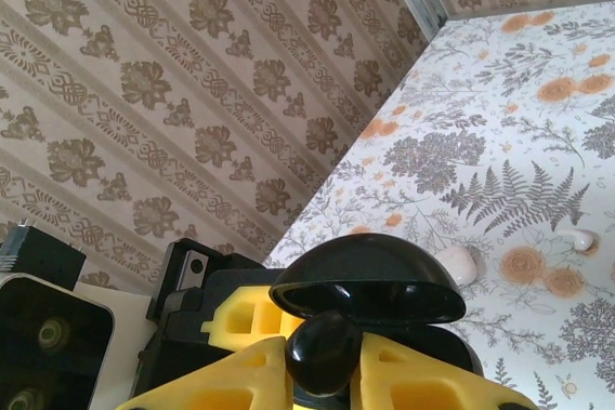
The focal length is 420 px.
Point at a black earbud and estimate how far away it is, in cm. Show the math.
Location: (322, 355)
Opposite edges: (298, 386), (350, 321)
Size in pixels = √((350 − 298)² + (386 − 321)²) = 83 px
Real size ≈ 1.5 cm
Distance = focal length × real size / size in pixels = 420 × 1.5 / 83 = 7.6 cm
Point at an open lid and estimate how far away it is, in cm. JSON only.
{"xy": [367, 274], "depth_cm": 9.2}
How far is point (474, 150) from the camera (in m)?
0.534
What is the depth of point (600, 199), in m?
0.397
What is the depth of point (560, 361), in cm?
33.9
